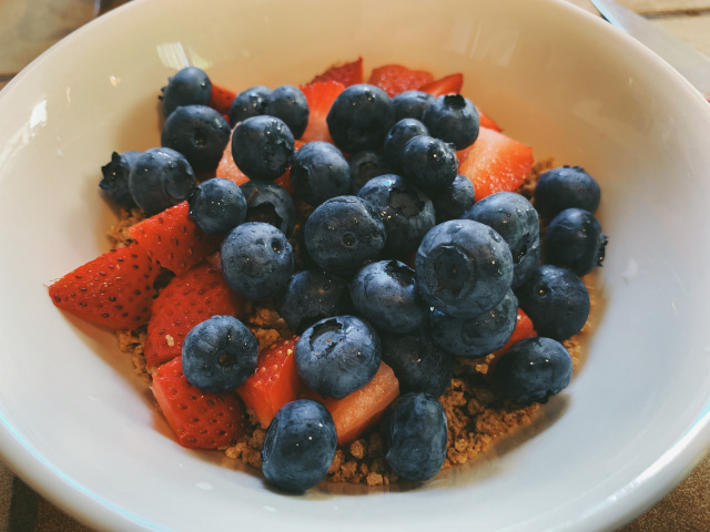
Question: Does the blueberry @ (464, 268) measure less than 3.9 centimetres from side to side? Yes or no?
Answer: Yes

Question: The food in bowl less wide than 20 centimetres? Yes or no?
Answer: Yes

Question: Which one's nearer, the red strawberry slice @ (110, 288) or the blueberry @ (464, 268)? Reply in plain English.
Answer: The blueberry, it seems.

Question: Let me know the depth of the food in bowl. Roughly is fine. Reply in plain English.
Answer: 13 centimetres from the camera.

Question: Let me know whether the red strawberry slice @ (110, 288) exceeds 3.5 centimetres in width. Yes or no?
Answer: No

